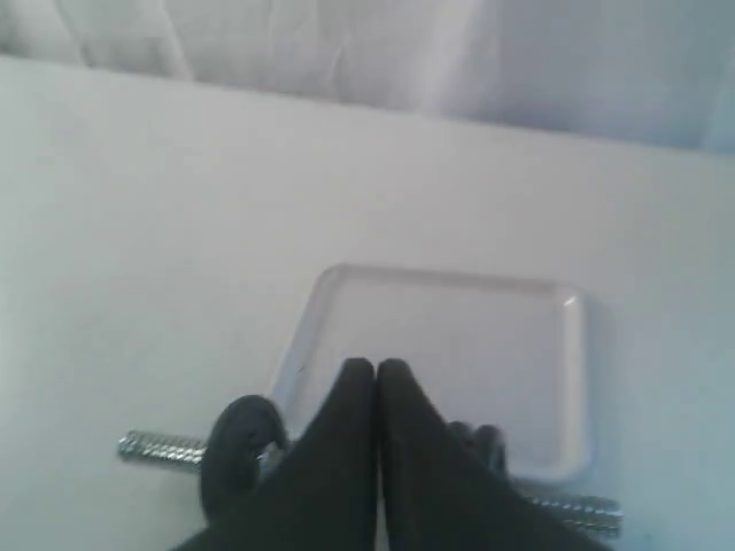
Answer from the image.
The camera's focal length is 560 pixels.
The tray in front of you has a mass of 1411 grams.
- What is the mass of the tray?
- The tray has a mass of 1411 grams.
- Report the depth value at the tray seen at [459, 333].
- Its depth is about 530 millimeters.
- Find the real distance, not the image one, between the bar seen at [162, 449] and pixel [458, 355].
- That's roughly 265 millimeters.
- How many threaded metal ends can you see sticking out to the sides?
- Two
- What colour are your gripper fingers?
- My gripper fingers are black.
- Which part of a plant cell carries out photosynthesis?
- The chloroplast
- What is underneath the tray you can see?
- A flat tabletop
